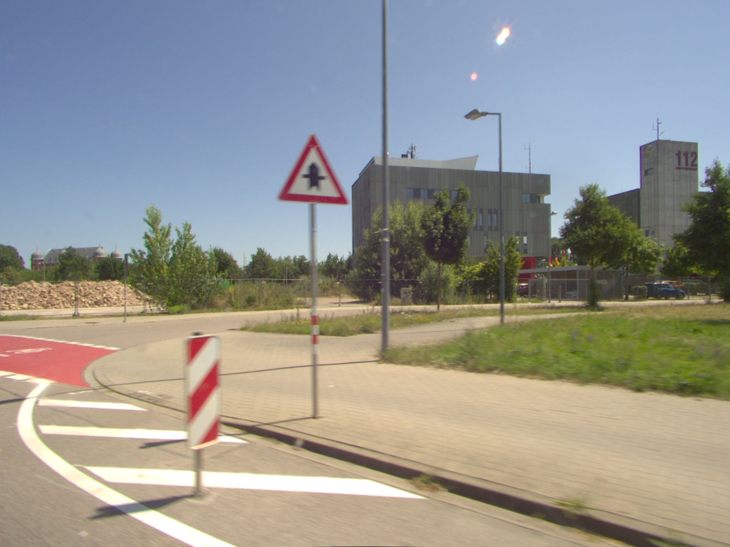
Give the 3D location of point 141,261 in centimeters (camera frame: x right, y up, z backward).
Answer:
(-1349, 67, -2709)

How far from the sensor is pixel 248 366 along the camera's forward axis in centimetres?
834

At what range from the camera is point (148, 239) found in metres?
28.2

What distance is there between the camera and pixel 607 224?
86.9 feet

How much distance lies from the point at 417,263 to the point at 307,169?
33.6m

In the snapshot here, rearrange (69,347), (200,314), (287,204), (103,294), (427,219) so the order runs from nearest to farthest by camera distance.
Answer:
(287,204) < (69,347) < (427,219) < (200,314) < (103,294)

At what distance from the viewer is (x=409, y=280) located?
38.3m

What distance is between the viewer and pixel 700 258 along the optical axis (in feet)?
98.2

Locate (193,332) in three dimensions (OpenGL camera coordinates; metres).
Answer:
(-6.20, -2.05, -16.20)

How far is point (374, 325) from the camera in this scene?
15.4 metres

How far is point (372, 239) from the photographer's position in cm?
4034

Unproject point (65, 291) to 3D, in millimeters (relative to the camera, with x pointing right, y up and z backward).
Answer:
(-26099, -1502, -39023)

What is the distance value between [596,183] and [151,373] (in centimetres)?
2679

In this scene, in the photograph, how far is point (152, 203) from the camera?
2743 cm

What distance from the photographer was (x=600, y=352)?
8175 mm

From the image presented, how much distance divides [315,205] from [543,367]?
4.56 meters

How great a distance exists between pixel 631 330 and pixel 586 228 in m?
15.0

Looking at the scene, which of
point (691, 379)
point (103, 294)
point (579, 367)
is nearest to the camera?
point (691, 379)

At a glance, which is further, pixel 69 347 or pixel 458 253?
pixel 458 253

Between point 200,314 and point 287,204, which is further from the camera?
point 200,314

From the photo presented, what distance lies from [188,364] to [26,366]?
328cm

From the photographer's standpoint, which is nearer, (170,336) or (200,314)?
(170,336)

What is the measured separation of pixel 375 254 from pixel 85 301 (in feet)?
84.7
